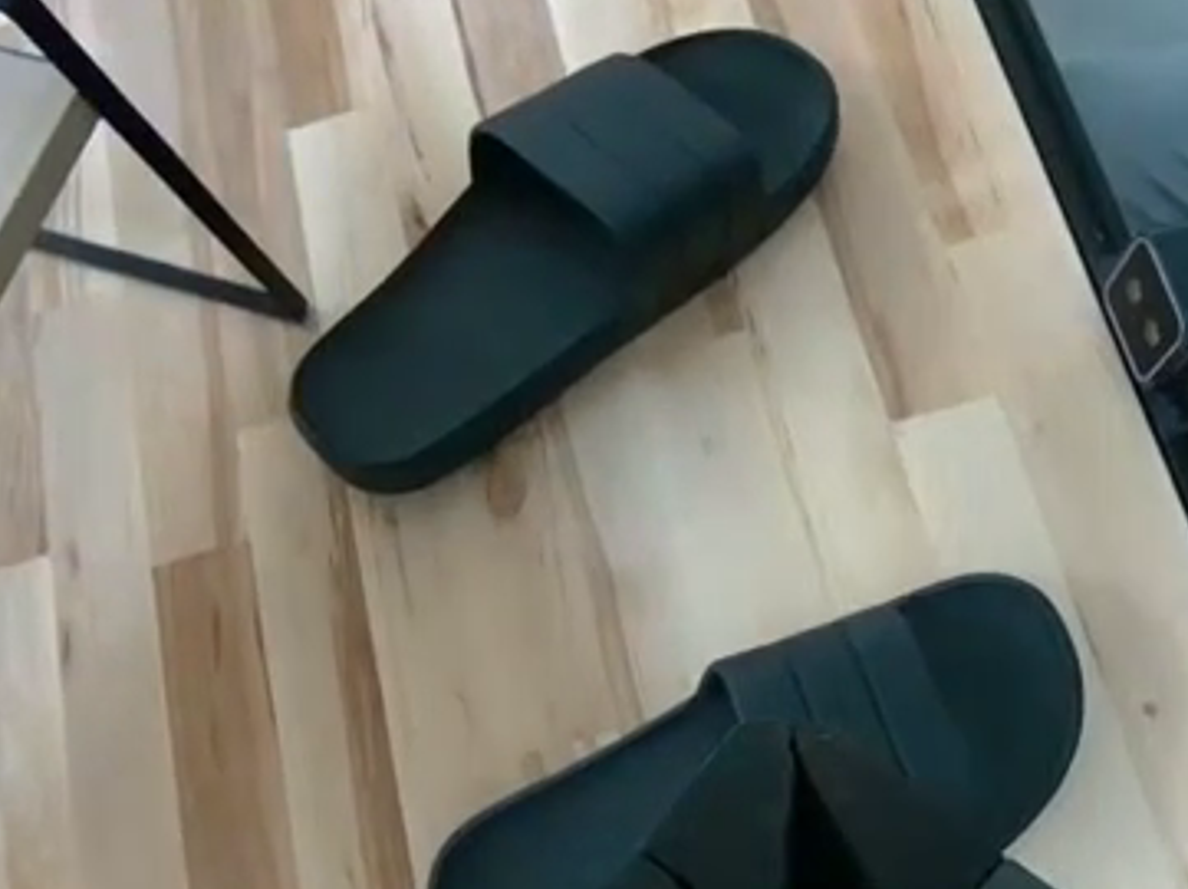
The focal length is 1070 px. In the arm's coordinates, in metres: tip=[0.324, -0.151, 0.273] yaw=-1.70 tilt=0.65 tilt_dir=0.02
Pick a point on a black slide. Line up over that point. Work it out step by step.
Black slide: at (643, 169)
Spot straight below the gripper: (830, 876)
Error right in the image: about -0.060 m
Error up in the image: about 0.254 m
Image right, in the arm's axes = (cos(yaw), sin(yaw)) = (cos(-1.70), sin(-1.70)) = (-0.129, -0.992)
Image up, in the arm's axes = (-sin(yaw), cos(yaw)) = (0.992, -0.129)
Move = error right * image right + error up * image up = -0.060 * (-0.129, -0.992) + 0.254 * (0.992, -0.129) = (0.260, 0.027) m
Goal = tip + move = (0.324, -0.151) + (0.260, 0.027) = (0.584, -0.124) m
Length of the move = sqrt(0.260^2 + 0.027^2) = 0.261 m
Lined up already (within 0.02 m)? 0.261 >= 0.02, so no
